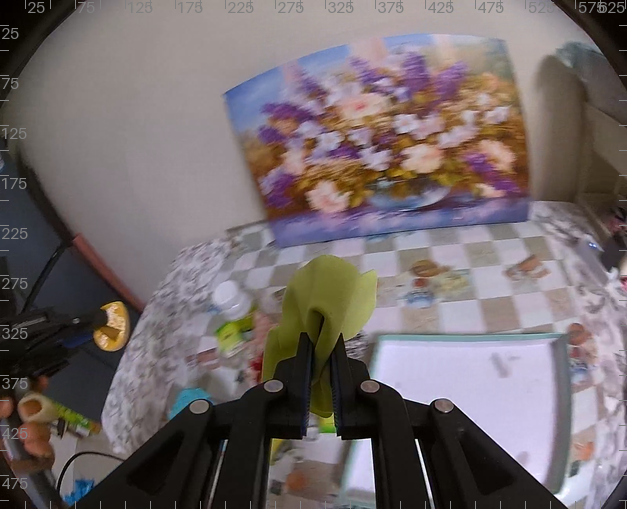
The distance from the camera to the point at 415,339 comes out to 30 cm.
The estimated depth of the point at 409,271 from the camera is 40 cm.
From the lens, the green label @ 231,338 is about 41 cm away.
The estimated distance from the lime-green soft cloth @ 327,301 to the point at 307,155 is 40 cm.
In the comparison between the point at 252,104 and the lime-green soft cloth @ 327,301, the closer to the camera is the lime-green soft cloth @ 327,301.
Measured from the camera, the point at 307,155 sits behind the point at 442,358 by 14 cm.
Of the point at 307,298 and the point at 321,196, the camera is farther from the point at 321,196.
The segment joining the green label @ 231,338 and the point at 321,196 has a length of 33 cm.
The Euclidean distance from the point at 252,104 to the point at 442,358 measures 56 cm.
